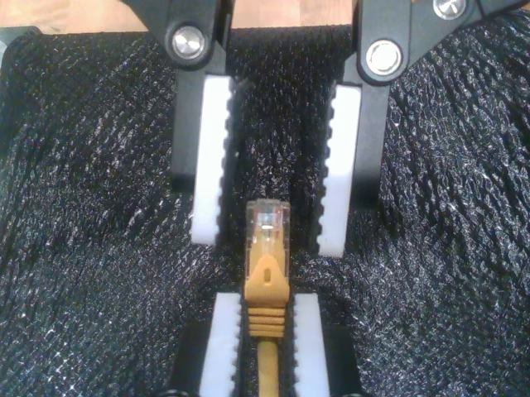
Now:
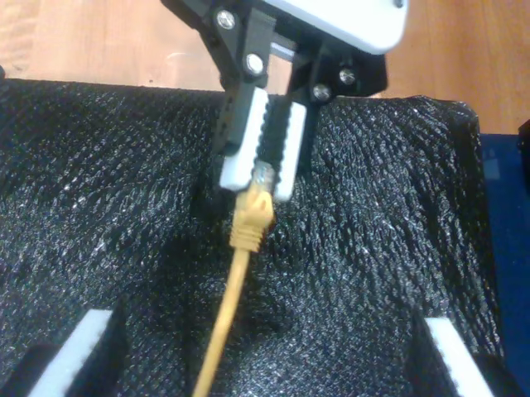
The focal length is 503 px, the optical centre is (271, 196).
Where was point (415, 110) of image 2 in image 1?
[511, 28]
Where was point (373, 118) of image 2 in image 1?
[456, 42]
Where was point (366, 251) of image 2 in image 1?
[453, 208]
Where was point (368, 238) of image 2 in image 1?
[455, 192]
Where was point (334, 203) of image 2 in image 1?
[408, 151]
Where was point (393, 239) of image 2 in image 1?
[489, 191]
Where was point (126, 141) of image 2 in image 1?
[159, 93]
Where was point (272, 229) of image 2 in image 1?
hidden
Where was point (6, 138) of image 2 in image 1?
[32, 100]
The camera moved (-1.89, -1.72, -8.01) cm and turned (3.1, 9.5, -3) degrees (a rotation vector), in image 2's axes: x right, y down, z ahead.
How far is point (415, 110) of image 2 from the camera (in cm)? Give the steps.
In image 1: (511, 28)
Lens distortion: small
Corrected for the turn = (511, 28) rotated by (-3.1, -9.5, 3) degrees = (420, 77)
Shift in y = 77 - 110 = -33 px
Pixels from centre = 77 - 196 = -119 px
Depth = (focal length * move down - pixels from centre * move ahead) / shift = (503 * (-1.72) - (-119) * (-8.01)) / (-33) = (-865.16 - 953.19) / (-33) = -1818.35 / (-33) = 55.1 cm
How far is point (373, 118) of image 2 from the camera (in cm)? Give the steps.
In image 1: (456, 42)
Lens distortion: small
Corrected for the turn = (456, 42) rotated by (-3.1, -9.5, 3) degrees = (371, 85)
Shift in y = 85 - 118 = -33 px
Pixels from centre = 85 - 196 = -111 px
Depth = (focal length * move down - pixels from centre * move ahead) / shift = (503 * (-1.72) - (-111) * (-8.01)) / (-33) = (-865.16 - 889.11) / (-33) = -1754.27 / (-33) = 53.2 cm
